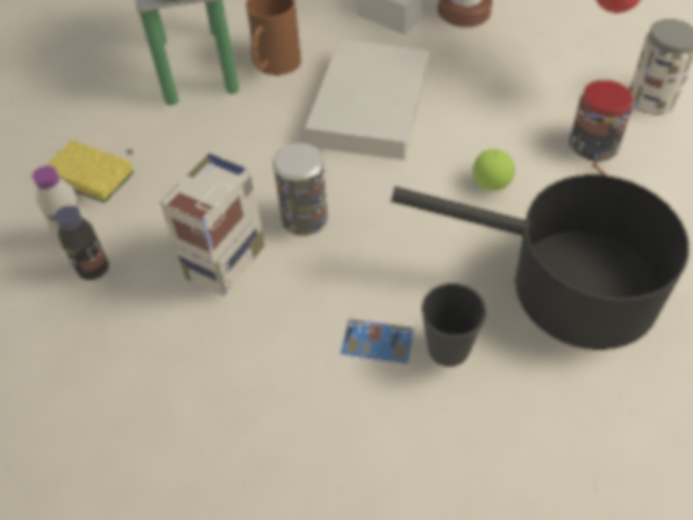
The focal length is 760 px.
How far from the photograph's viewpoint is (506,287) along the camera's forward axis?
1.000 metres

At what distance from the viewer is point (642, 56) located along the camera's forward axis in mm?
1139

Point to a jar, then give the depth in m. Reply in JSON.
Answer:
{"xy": [601, 120], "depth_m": 1.066}

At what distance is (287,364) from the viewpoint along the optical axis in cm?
94.5

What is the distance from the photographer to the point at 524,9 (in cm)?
138.2

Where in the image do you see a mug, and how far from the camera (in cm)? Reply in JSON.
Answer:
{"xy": [273, 34], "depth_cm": 121.6}

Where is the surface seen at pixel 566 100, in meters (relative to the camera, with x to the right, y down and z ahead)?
(0.363, -0.264, 1.224)

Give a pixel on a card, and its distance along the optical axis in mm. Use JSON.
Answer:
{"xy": [378, 341], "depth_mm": 958}

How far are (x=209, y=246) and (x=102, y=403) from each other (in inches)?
8.63

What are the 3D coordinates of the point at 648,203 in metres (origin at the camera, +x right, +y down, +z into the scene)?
(0.391, -0.073, 0.954)

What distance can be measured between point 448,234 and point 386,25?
490 mm

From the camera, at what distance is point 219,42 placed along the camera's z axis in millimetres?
1176

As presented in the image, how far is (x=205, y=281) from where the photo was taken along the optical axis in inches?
39.53

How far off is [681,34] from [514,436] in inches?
26.35

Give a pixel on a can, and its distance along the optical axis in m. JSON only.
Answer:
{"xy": [302, 188], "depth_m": 0.985}

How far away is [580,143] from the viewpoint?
3.666 ft

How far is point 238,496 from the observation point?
0.849 m
